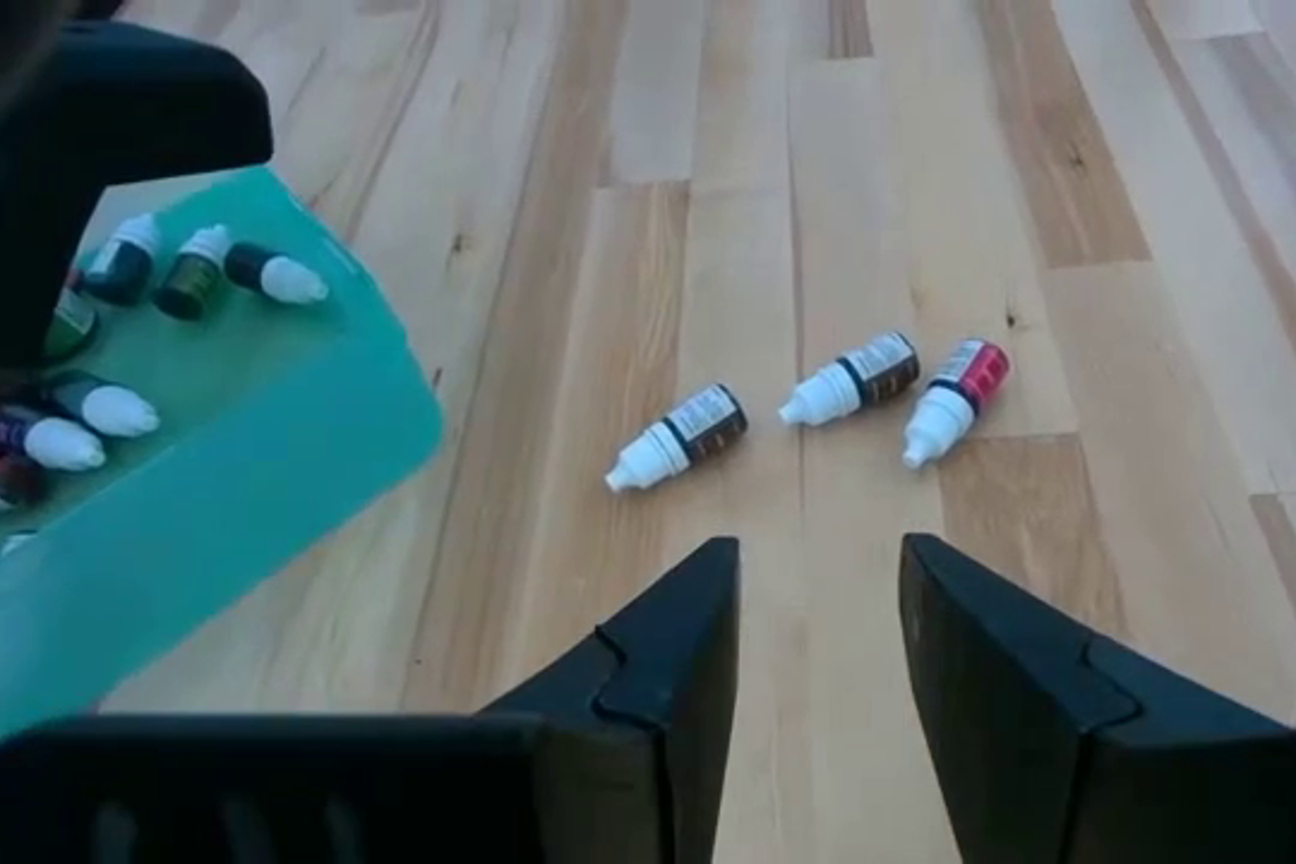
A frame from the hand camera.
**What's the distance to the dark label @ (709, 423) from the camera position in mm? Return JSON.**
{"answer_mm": 249}

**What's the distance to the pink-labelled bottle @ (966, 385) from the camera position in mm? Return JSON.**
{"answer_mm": 243}

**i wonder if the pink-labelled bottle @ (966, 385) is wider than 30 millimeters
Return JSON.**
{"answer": false}

